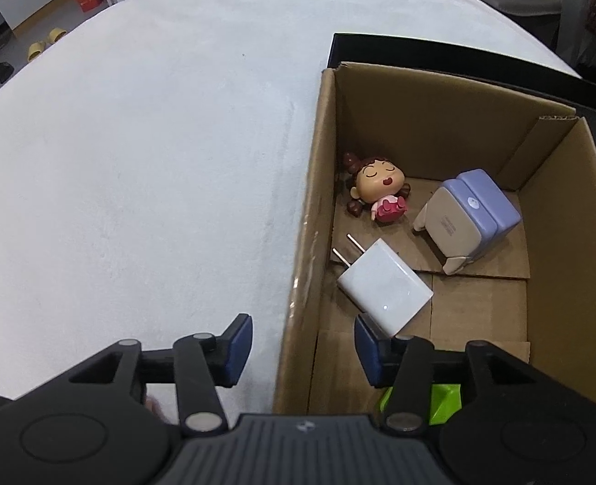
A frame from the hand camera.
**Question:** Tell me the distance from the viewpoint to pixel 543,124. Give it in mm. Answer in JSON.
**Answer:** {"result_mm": 148}

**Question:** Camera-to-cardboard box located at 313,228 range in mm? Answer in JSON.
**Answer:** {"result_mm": 132}

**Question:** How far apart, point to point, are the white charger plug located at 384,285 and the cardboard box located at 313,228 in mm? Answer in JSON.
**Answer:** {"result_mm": 69}

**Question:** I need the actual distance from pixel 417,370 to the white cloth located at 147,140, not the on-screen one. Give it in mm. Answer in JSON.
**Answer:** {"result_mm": 278}

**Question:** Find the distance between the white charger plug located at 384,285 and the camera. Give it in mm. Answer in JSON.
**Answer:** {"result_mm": 179}

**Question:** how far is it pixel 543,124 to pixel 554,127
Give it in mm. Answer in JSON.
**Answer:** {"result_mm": 8}

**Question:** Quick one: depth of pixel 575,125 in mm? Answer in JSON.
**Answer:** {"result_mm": 137}

